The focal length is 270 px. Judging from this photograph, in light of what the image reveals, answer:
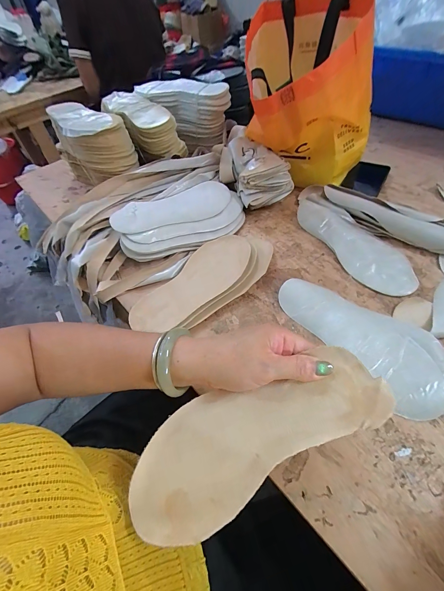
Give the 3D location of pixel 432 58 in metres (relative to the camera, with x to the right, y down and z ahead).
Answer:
(0.466, -0.525, 0.606)

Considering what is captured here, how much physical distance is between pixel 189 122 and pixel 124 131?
20.9 cm

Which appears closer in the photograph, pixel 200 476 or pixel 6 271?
pixel 200 476

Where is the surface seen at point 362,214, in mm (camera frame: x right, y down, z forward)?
(261, -151, 508)

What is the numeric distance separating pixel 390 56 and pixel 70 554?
991 mm

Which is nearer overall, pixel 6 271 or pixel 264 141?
pixel 264 141

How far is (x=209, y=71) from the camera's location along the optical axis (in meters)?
0.712

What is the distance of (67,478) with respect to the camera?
0.206 m

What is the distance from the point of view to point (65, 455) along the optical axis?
0.709 feet

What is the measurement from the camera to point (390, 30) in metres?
0.642

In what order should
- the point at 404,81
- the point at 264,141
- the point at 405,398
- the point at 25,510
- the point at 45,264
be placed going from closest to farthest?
the point at 25,510, the point at 405,398, the point at 264,141, the point at 404,81, the point at 45,264

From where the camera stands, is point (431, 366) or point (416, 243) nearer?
point (431, 366)

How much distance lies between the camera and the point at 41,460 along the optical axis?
0.198m

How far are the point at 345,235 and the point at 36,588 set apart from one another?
1.736 ft

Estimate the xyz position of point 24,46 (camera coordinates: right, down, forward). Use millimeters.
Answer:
(-1097, -1383, 1518)

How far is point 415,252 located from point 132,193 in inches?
21.15

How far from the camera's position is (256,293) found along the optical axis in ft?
1.451

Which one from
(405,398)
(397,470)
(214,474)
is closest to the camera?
(214,474)

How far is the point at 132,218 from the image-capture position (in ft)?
1.587

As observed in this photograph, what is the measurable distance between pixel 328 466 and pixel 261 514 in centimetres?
26.4

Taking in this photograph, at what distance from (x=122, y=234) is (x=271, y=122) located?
1.047 feet

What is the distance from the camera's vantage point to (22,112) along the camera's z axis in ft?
4.179

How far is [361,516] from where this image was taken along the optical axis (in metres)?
0.266
